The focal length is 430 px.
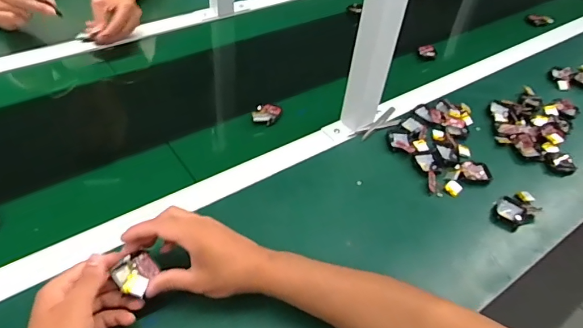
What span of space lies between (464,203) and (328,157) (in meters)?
0.20

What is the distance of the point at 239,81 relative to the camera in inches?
40.24

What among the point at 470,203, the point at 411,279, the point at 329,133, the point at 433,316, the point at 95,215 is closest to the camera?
the point at 433,316

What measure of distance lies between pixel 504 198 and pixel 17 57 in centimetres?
79.2

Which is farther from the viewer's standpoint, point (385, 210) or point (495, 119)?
point (495, 119)

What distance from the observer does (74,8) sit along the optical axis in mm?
963

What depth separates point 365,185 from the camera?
598mm

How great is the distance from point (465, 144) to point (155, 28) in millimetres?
617

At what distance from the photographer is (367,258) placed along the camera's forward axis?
0.55 m

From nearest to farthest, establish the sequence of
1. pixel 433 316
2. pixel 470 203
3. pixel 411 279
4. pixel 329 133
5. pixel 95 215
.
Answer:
pixel 433 316 < pixel 411 279 < pixel 470 203 < pixel 329 133 < pixel 95 215

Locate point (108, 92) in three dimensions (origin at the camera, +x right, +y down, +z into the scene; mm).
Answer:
(-472, -184, 1110)

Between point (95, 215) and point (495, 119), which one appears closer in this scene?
point (495, 119)

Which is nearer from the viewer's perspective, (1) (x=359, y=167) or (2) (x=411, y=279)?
(2) (x=411, y=279)

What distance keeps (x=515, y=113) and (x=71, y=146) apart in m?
1.00

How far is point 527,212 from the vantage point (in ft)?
1.93

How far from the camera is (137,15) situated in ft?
2.54

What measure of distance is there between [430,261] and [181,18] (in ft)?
2.17

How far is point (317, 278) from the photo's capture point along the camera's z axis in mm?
420

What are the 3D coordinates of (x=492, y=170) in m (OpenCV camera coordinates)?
(0.295, 0.010, 0.631)

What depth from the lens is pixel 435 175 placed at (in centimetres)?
60.7

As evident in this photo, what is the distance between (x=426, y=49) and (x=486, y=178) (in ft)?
1.11

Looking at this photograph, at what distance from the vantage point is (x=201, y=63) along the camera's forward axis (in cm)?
137.3

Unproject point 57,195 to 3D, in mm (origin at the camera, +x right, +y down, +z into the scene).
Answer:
(-593, 80, 1091)
